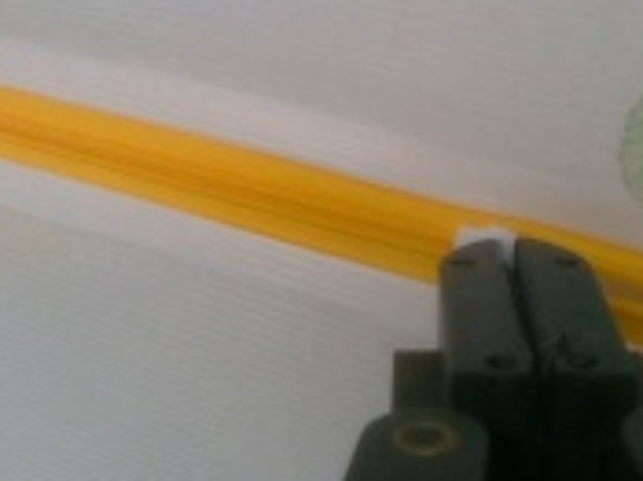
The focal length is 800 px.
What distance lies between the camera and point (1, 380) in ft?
0.544

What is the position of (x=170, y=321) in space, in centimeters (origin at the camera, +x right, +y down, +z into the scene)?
(-2.5, 1.4, 14.3)

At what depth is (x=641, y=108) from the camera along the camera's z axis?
0.117 meters

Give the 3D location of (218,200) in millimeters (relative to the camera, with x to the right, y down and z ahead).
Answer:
(-17, -7, 140)

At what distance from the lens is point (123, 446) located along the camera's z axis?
0.498 ft

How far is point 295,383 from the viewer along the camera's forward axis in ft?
0.431

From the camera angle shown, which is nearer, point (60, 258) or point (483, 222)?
point (483, 222)

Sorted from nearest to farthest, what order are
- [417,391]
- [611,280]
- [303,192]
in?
[417,391]
[611,280]
[303,192]

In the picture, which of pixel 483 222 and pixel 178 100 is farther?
pixel 178 100

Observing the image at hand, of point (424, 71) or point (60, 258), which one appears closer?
point (424, 71)

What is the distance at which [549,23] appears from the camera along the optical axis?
0.402 feet

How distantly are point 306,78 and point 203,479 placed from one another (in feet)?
0.236

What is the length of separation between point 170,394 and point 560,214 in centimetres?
7.7

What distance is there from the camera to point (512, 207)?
0.359 ft

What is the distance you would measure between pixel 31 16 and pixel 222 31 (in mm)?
41

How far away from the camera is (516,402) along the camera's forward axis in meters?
0.073

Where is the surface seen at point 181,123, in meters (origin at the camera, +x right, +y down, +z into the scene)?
(-0.024, -0.021, 0.149)

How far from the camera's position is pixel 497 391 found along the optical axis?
7.3 centimetres

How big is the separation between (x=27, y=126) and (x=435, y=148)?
0.282 feet

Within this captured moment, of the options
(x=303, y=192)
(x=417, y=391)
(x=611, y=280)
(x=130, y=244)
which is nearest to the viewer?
(x=417, y=391)

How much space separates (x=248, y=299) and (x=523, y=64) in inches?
2.29

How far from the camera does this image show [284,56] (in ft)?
0.461

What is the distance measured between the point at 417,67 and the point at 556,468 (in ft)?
0.235
